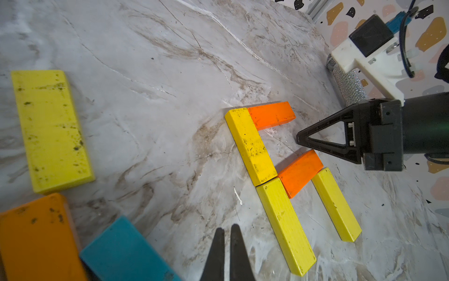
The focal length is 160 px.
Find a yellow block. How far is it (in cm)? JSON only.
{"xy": [290, 235], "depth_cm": 16.5}
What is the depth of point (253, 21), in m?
0.333
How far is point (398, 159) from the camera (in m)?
0.153
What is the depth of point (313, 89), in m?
0.336
